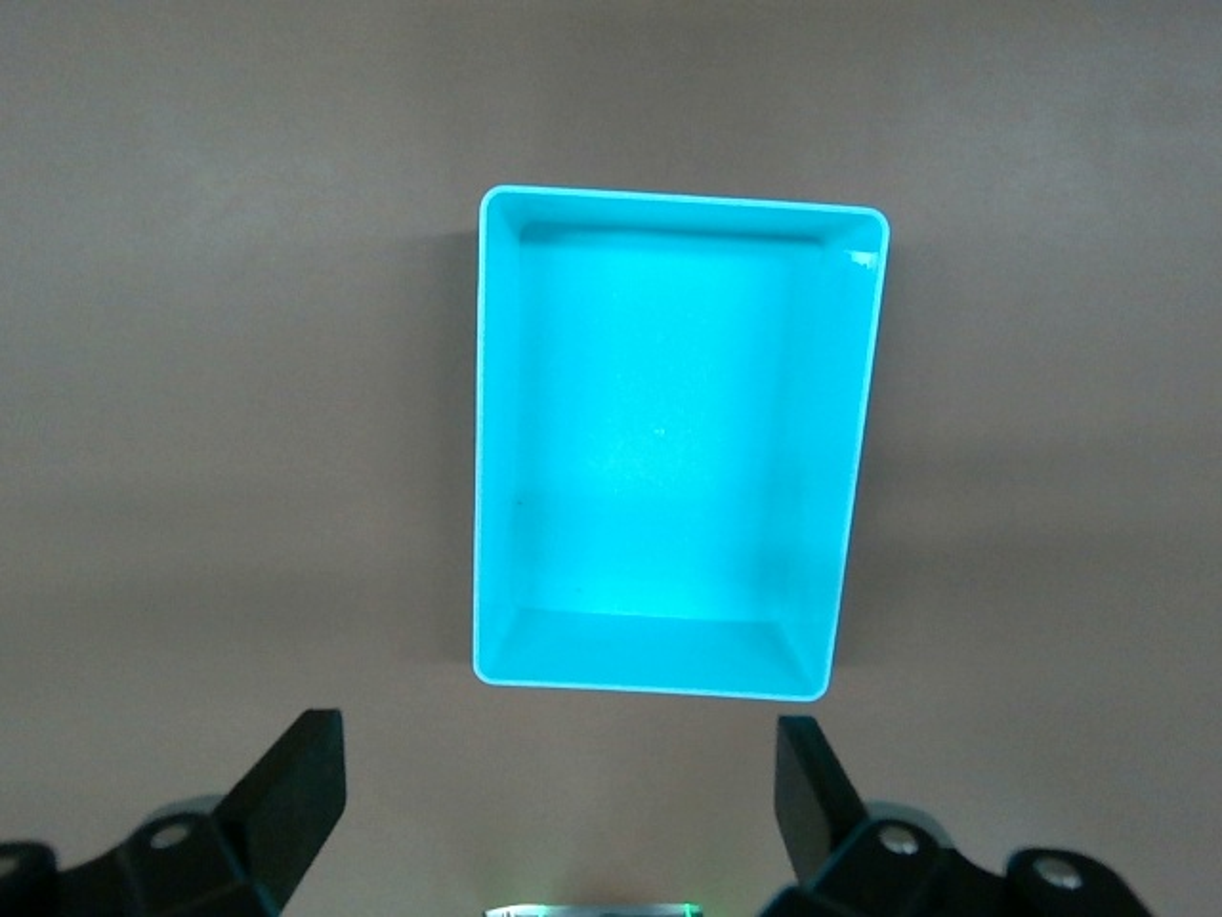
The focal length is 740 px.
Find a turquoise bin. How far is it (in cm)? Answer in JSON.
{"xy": [676, 344], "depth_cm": 53.4}
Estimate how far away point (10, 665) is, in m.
0.595
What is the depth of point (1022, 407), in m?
0.542
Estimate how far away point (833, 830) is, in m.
0.113
